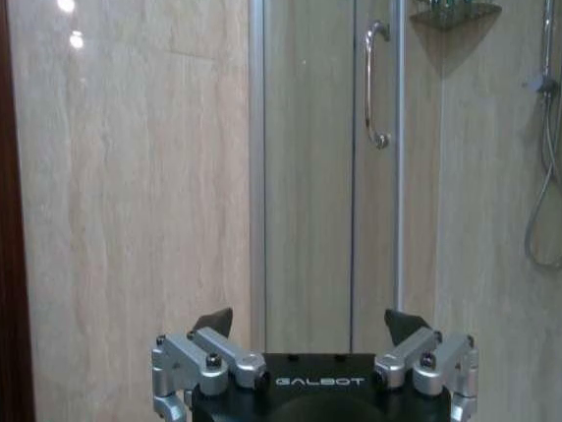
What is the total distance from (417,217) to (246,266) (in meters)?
0.67

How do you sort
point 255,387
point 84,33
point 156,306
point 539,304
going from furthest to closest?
1. point 539,304
2. point 156,306
3. point 84,33
4. point 255,387

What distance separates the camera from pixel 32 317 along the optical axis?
26.76 inches

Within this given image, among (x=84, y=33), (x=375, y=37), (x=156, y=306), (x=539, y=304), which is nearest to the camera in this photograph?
(x=375, y=37)

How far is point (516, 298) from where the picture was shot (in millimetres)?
995

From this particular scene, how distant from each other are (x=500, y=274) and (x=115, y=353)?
3.786 ft

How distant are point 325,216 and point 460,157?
769 mm

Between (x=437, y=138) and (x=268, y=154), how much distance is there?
2.372ft

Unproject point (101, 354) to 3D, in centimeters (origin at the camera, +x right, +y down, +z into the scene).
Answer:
(-41.0, 24.6, 74.4)

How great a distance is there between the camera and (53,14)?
66.3 centimetres

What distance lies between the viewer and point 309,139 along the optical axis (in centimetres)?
69.4

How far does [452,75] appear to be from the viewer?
1.16 meters

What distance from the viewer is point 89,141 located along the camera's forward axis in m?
0.70

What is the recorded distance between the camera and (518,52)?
983mm

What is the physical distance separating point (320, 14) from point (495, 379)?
1061mm

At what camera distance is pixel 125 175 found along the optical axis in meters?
0.74

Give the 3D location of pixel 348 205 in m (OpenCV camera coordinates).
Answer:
(0.122, -0.008, 0.578)

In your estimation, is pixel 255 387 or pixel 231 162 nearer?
pixel 255 387

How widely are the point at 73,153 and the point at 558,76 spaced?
1.28 metres

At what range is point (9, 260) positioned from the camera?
644 mm

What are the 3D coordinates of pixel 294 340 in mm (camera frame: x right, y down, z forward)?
(32, 232, 766)

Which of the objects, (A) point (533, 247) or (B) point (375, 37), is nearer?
(B) point (375, 37)

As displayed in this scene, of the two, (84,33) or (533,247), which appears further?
(533,247)
